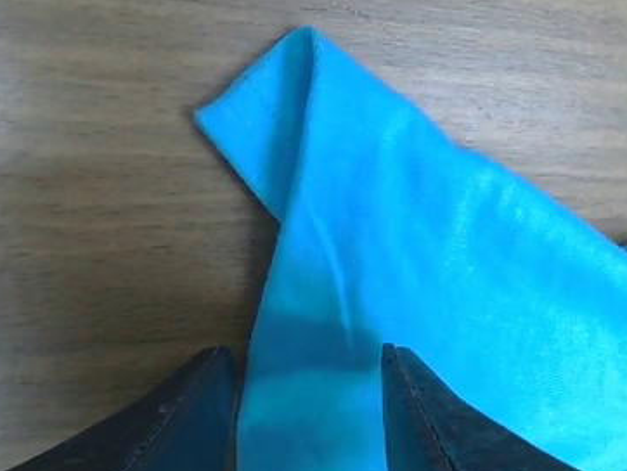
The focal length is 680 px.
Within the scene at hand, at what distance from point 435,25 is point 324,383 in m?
0.08

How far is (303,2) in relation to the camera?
0.455 ft

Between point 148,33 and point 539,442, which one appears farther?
point 539,442

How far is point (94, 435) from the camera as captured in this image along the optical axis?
9.2 centimetres

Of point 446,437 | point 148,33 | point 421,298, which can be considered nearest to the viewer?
point 446,437

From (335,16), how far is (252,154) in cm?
3.3

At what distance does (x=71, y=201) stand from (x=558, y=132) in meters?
0.11

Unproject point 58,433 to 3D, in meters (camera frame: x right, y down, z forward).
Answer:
(-0.055, 0.043, 0.144)

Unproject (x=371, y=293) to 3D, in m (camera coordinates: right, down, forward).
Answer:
(0.013, 0.013, 0.150)

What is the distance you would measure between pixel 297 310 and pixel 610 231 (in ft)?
0.29

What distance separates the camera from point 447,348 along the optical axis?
159mm

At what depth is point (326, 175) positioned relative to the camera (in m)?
0.14

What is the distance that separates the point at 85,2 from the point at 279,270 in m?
0.06

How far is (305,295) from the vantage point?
14.7 centimetres

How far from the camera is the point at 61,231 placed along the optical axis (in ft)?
0.44

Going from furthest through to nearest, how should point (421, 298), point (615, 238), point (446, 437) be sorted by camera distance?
point (615, 238), point (421, 298), point (446, 437)

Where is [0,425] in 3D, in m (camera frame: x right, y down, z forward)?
(-0.065, 0.040, 0.140)

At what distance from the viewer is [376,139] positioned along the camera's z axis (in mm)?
140

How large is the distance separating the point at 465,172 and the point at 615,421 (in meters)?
0.09

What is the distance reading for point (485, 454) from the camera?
82mm

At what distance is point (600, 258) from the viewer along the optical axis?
6.14 inches

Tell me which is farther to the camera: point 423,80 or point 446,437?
point 423,80

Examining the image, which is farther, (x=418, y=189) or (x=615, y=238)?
(x=615, y=238)
